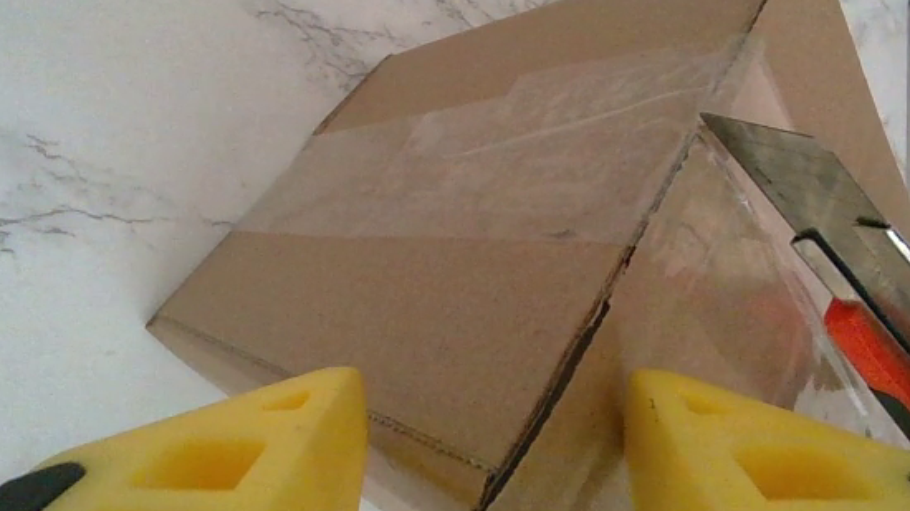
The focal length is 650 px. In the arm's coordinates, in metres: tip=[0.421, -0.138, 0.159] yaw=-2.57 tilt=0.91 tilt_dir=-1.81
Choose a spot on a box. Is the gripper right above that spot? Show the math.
Box: at (513, 225)
Going straight down, the gripper lands at: (493, 404)
Gap right in the picture ≈ 0.014 m
Gap up in the picture ≈ 0.027 m
Picture right, in the arm's axes = (cos(yaw), sin(yaw)) = (cos(-2.57), sin(-2.57)) = (-0.841, -0.541)
Picture up, in the arm's axes = (-sin(yaw), cos(yaw)) = (0.541, -0.841)
Move = gap right × picture right + gap up × picture up = 0.014 × (-0.841, -0.541) + 0.027 × (0.541, -0.841) = (0.003, -0.030) m
New position = tip + move = (0.421, -0.138) + (0.003, -0.030) = (0.424, -0.168) m
Distance to move = √(0.003² + (-0.030)²) = 0.030 m
Lined up (within 0.02 m)? 0.030 ≥ 0.02, so no
